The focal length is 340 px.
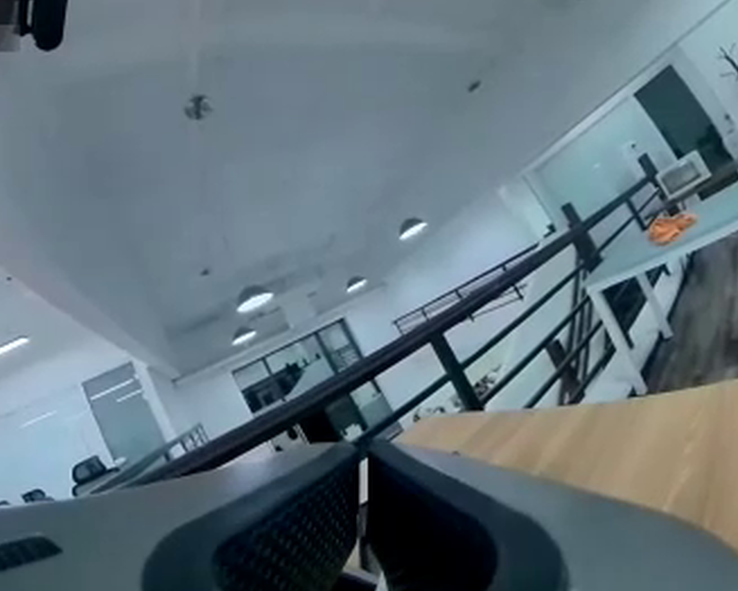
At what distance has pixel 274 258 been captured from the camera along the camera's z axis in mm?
6323

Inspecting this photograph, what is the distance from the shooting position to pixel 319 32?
248.2 centimetres

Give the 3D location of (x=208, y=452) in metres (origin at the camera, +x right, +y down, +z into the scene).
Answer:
(-0.511, 0.510, 0.994)

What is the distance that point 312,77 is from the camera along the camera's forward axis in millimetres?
2957

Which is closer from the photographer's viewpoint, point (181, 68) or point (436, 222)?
point (181, 68)

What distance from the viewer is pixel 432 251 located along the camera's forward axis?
783.8cm

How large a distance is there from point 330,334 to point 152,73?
23.378 feet

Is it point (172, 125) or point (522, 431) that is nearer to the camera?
point (522, 431)

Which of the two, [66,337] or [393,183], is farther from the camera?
[393,183]

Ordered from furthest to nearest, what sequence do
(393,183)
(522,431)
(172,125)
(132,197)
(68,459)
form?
1. (393,183)
2. (68,459)
3. (132,197)
4. (172,125)
5. (522,431)

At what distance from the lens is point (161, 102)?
7.570ft

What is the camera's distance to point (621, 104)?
456.8cm

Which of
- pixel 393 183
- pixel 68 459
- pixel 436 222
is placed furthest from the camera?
pixel 436 222

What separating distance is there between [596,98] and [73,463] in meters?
9.092

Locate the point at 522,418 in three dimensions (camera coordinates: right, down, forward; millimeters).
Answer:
(357, 290, 742)

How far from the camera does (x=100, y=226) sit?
124.28 inches

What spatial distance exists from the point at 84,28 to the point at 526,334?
15.990 feet

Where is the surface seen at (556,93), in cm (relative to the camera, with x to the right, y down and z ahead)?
(274.3, -290.4, 413.1)

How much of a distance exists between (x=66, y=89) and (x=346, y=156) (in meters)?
3.544

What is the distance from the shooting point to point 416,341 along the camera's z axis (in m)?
1.306

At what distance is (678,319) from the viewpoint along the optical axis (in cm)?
204.6

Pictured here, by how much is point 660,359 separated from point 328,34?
3613 mm

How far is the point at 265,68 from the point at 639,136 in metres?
5.891
